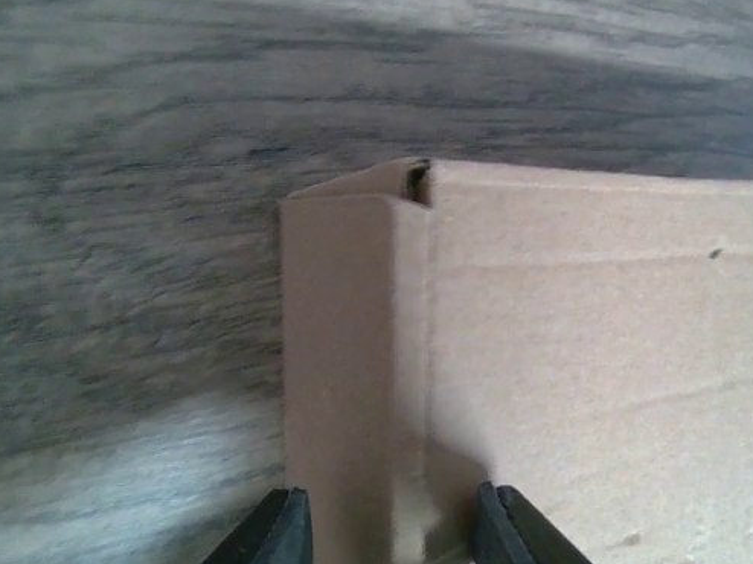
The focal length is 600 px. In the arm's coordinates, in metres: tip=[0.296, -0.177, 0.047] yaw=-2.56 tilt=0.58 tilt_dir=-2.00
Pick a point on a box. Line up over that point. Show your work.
Box: at (633, 349)
Where the gripper would land: (394, 523)
Error right in the picture ~ 0.044 m
Error up in the picture ~ 0.025 m
Picture right, in the arm's axes = (cos(yaw), sin(yaw)) = (cos(-2.56), sin(-2.56)) = (-0.836, -0.549)
Picture up, in the arm's axes = (-sin(yaw), cos(yaw)) = (0.549, -0.836)
Move = error right * picture right + error up * picture up = 0.044 * (-0.836, -0.549) + 0.025 * (0.549, -0.836) = (-0.023, -0.045) m
Goal = tip + move = (0.296, -0.177) + (-0.023, -0.045) = (0.273, -0.222) m
Distance to move = sqrt((-0.023)**2 + (-0.045)**2) = 0.051 m
Lined up already (within 0.02 m)? 0.051 >= 0.02, so no
